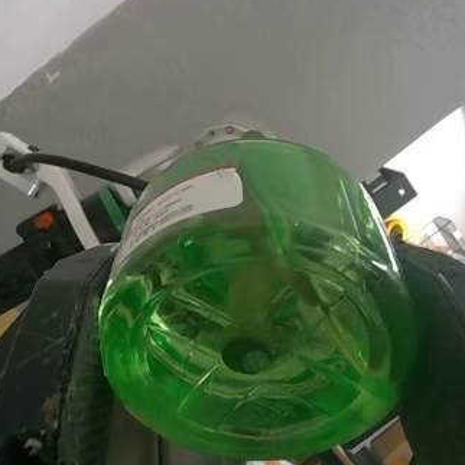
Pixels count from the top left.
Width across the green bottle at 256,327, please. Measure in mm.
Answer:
39
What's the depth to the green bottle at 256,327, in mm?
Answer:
75
